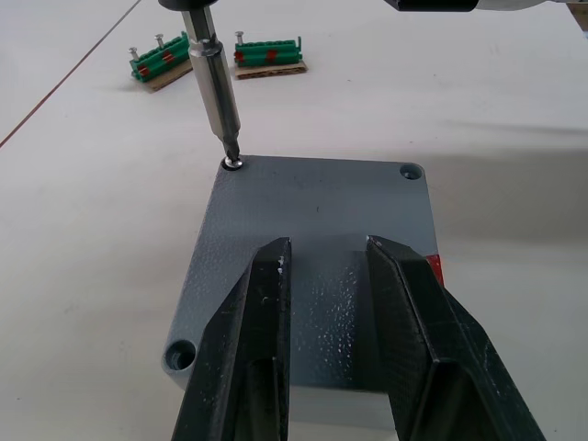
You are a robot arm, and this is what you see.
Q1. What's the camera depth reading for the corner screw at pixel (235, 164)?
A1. 12.4 centimeters

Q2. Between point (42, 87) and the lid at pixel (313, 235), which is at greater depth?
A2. point (42, 87)

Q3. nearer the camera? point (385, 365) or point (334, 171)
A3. point (385, 365)

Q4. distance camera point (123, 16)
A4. 33.6 centimeters

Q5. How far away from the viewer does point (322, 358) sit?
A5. 8.7 centimeters

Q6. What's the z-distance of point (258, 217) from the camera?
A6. 11.2 centimeters

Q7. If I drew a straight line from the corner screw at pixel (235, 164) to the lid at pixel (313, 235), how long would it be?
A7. 3.8 centimeters

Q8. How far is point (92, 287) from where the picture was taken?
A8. 16.7 centimeters

